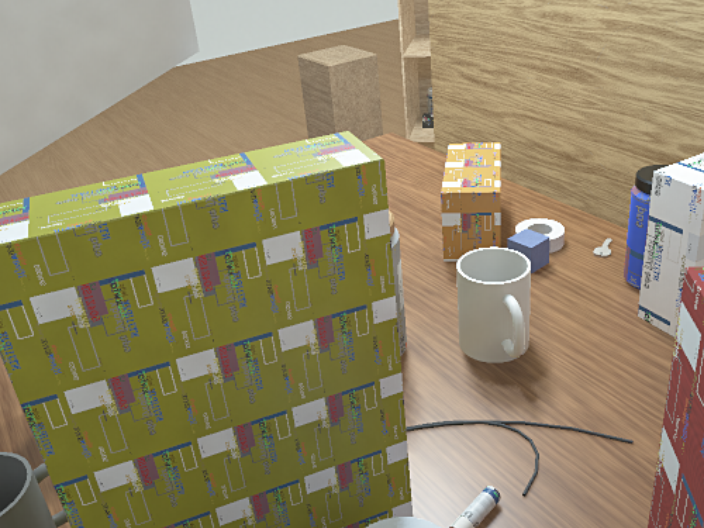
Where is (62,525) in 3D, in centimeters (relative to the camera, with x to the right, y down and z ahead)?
(-23.1, 20.9, 59.2)

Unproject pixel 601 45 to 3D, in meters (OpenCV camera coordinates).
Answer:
(0.350, -0.306, 0.993)

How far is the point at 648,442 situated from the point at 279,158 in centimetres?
40.7

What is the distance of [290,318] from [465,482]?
0.256m

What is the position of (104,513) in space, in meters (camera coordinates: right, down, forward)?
(-0.144, 0.146, 0.431)

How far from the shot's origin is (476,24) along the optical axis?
3.932ft

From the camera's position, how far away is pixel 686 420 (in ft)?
1.402

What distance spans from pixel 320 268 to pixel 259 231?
0.143 feet

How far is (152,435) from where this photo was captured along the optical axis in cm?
41.9

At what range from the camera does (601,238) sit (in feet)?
2.992

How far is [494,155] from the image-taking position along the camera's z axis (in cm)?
94.0

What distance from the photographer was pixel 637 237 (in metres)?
0.771

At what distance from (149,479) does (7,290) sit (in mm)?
146

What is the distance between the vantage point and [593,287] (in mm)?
814

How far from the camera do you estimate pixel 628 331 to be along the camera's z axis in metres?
0.737

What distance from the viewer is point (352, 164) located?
1.285 feet
